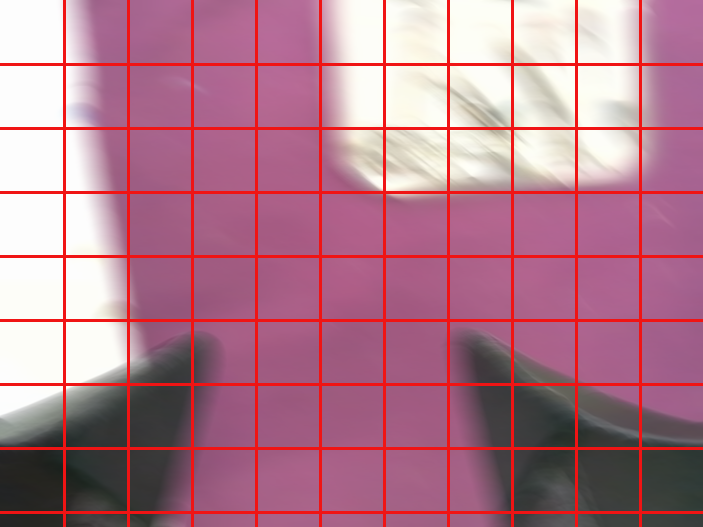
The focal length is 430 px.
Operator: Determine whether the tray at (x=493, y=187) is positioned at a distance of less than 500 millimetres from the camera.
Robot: yes
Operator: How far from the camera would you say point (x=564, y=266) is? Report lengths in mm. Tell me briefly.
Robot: Point (x=564, y=266) sits 335 millimetres from the camera.
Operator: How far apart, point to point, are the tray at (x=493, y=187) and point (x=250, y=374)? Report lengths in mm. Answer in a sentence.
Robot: A straight line from the tray at (x=493, y=187) to point (x=250, y=374) would be 224 millimetres long.
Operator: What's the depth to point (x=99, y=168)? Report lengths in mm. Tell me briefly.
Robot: The depth of point (x=99, y=168) is 281 millimetres.
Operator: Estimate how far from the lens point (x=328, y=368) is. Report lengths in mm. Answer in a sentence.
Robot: The estimated depth of point (x=328, y=368) from the camera is 305 millimetres.
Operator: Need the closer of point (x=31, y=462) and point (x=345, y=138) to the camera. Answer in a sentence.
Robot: In the depth comparison of point (x=31, y=462) and point (x=345, y=138), the closer one is point (x=31, y=462).
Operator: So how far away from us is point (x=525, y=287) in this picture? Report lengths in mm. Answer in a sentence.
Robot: The distance from the camera to point (x=525, y=287) comes out to 330 millimetres.
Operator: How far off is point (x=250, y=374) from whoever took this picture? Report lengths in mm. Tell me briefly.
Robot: The distance between the lens and point (x=250, y=374) is 296 millimetres.
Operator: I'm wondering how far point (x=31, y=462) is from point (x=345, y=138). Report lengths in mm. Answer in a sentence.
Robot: A straight line from point (x=345, y=138) to point (x=31, y=462) would be 273 millimetres long.
